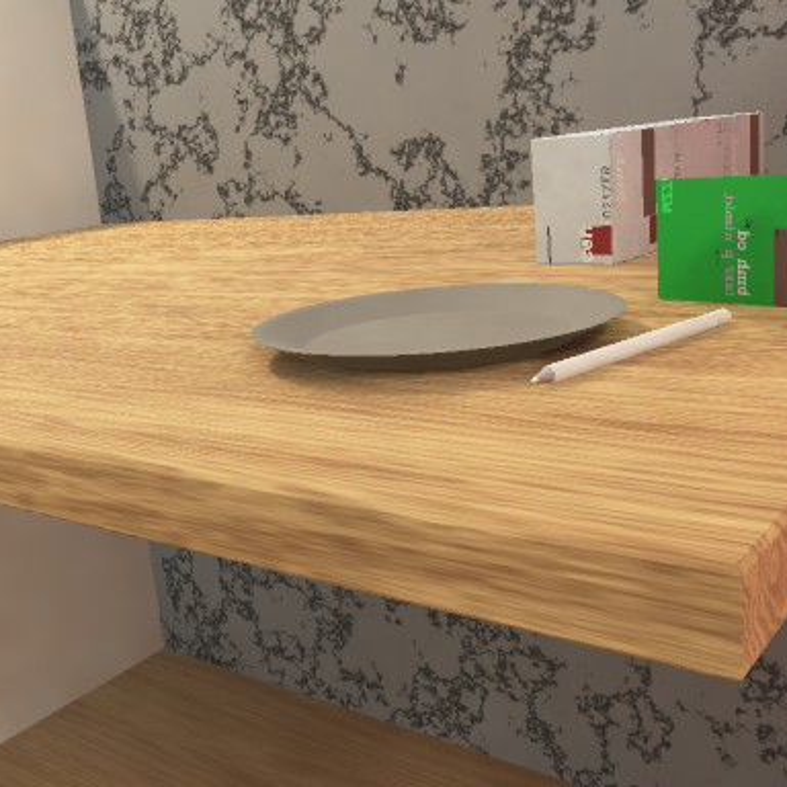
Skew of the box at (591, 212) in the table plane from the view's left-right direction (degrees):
49
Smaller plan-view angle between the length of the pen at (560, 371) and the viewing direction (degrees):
48
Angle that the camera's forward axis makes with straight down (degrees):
76
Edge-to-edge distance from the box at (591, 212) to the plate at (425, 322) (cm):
15.7
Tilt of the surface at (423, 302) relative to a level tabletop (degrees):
26
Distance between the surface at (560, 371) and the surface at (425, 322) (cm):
14.8
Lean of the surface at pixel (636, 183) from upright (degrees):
0
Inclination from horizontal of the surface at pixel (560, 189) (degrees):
90
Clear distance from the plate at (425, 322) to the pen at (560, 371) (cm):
1.1
